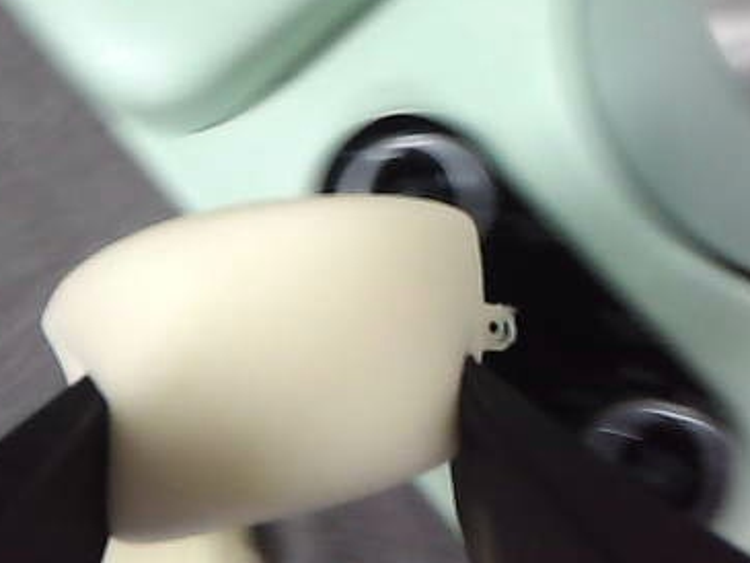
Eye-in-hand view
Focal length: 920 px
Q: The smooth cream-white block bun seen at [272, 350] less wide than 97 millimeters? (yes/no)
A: yes
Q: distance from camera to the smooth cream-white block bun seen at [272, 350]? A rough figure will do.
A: approx. 11 centimeters
